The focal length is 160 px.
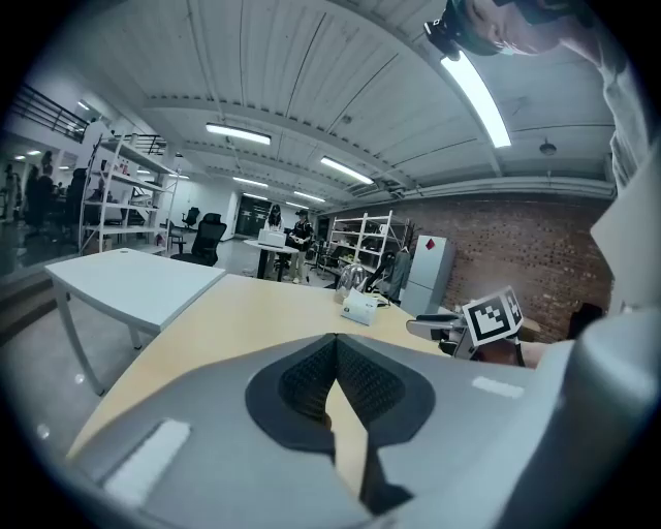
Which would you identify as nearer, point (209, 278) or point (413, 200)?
point (209, 278)

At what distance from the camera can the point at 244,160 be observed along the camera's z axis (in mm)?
3371

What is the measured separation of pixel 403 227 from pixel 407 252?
1024 mm

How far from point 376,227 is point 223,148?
4.528 meters

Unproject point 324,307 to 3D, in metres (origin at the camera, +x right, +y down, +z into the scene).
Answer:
(-0.033, 0.213, 0.688)

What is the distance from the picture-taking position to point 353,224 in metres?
4.878

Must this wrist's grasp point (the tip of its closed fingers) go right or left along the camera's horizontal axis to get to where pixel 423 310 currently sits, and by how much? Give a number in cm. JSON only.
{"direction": "right", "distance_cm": 145.1}

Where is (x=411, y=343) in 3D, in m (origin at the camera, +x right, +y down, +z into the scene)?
(0.296, 0.310, 0.504)

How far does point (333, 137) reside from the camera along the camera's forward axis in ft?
7.409

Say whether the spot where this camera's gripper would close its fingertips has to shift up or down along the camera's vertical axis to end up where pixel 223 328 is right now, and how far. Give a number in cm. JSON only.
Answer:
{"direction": "down", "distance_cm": 13.8}

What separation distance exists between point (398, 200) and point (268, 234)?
129.97 inches

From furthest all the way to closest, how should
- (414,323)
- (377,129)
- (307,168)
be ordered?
(307,168)
(377,129)
(414,323)

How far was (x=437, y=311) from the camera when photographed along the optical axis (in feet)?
8.047

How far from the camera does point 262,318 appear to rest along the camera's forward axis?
0.478m

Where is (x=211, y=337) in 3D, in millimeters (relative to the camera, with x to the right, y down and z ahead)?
(-309, 197, 316)

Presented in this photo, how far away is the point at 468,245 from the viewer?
7.214 feet

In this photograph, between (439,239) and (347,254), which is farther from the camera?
(347,254)

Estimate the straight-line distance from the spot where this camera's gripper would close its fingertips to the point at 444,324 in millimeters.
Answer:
211

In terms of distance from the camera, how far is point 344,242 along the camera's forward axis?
15.607 feet

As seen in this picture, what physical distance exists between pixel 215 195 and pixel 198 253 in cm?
393.7

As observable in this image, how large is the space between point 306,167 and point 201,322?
4.396 meters

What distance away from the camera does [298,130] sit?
2.026 meters

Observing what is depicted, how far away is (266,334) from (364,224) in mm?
3925

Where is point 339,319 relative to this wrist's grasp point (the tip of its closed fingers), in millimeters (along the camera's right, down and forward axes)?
(21, 184, 488)

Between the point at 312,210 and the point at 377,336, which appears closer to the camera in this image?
the point at 377,336

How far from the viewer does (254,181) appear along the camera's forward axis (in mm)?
4405

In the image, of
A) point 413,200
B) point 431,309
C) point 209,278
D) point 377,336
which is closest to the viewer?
point 377,336
